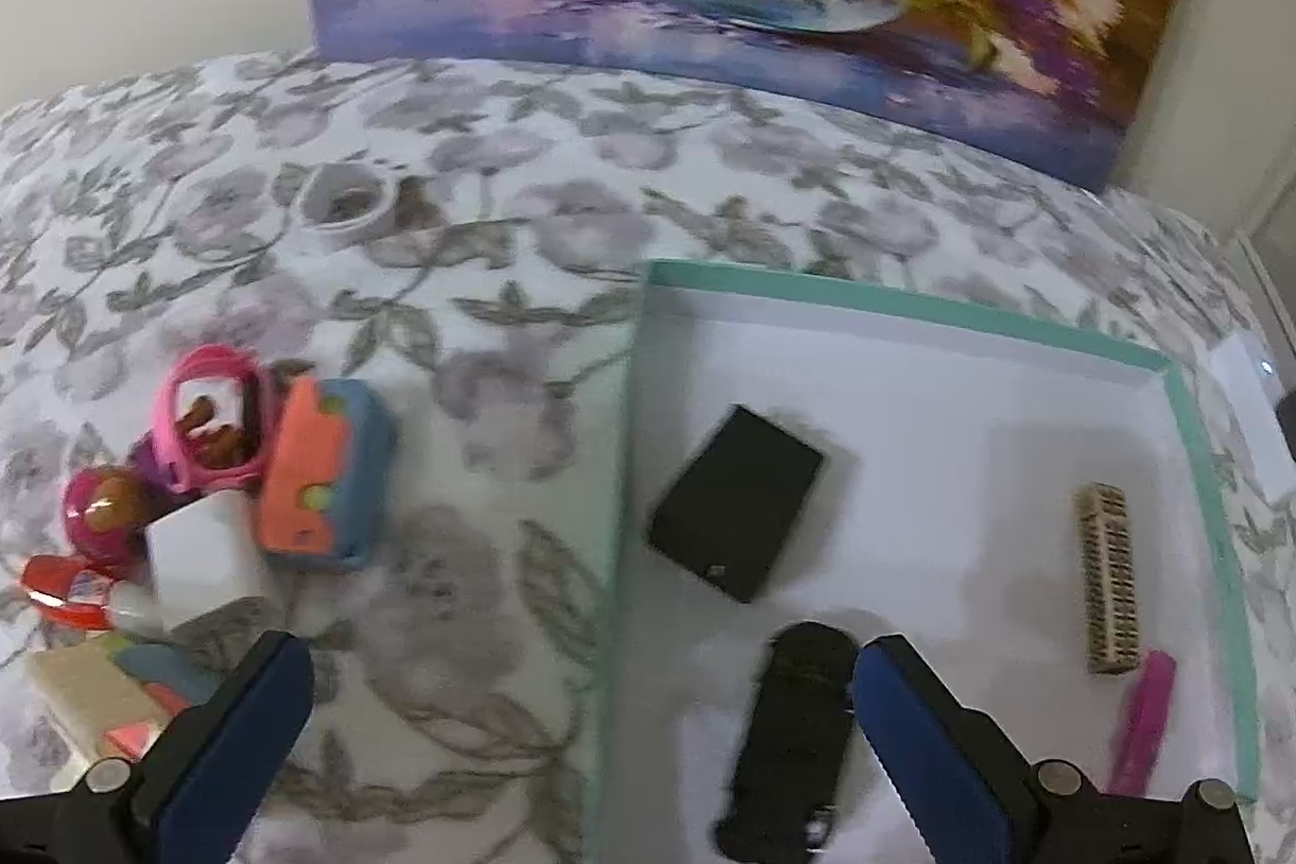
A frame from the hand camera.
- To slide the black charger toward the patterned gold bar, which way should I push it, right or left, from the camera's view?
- right
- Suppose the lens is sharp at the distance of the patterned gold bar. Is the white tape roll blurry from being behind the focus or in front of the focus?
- behind the focus
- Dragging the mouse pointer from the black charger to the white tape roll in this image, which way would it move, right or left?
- left
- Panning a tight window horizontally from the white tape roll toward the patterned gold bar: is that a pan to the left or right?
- right
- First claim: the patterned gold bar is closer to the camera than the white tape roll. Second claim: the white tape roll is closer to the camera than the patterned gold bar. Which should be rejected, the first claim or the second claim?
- the second claim
